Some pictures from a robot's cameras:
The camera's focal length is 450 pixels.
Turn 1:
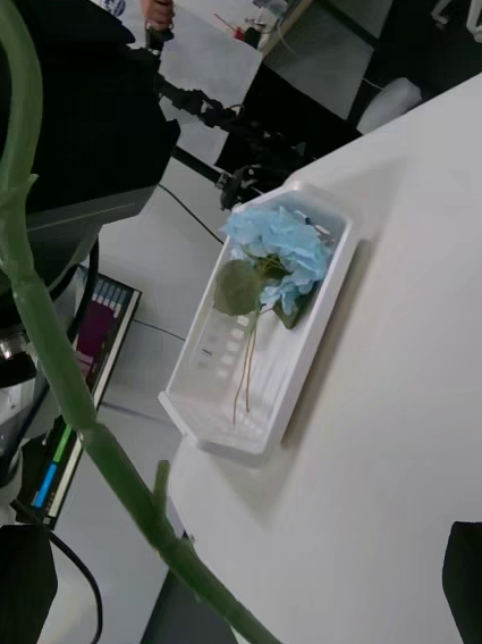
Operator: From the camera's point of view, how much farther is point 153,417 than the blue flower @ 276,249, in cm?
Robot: approximately 169 cm
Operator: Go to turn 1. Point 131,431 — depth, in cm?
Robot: approximately 226 cm
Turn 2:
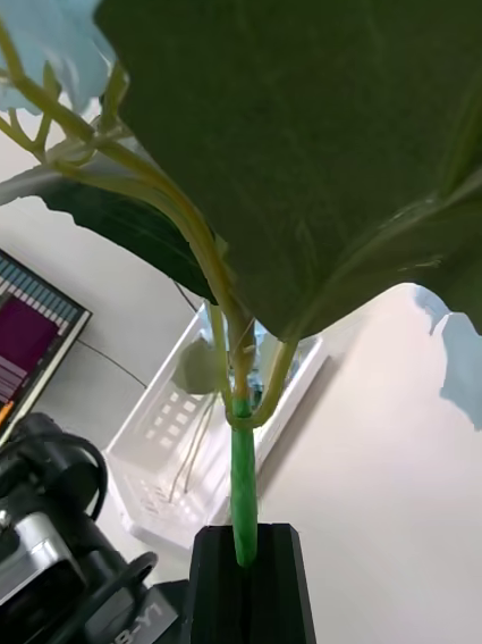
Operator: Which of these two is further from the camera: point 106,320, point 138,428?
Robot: point 106,320
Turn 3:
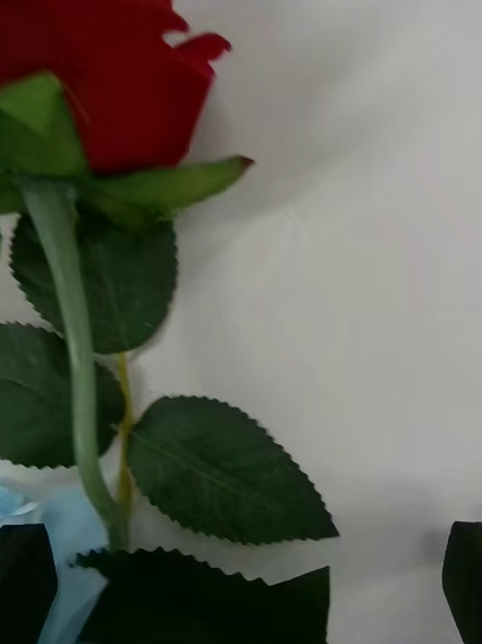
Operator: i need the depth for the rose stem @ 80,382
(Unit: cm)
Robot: approximately 10 cm
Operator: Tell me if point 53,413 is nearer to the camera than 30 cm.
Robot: yes
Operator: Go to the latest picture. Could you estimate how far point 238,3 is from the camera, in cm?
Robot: approximately 11 cm
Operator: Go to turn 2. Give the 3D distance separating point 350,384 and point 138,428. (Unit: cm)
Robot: approximately 39 cm
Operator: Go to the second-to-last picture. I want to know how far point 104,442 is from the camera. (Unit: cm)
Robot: approximately 220 cm
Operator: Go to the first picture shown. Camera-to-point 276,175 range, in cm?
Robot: approximately 114 cm
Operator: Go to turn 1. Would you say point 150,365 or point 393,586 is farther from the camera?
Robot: point 150,365
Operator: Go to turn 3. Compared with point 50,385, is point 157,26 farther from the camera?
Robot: no
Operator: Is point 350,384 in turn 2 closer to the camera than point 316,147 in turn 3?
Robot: no
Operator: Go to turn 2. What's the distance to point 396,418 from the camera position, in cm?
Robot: approximately 49 cm
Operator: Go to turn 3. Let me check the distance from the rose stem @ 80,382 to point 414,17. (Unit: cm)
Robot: approximately 11 cm
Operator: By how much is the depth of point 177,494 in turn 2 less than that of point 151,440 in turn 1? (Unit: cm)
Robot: 160 cm
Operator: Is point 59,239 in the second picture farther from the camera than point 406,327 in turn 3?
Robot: yes
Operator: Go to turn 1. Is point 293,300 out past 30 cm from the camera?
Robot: yes
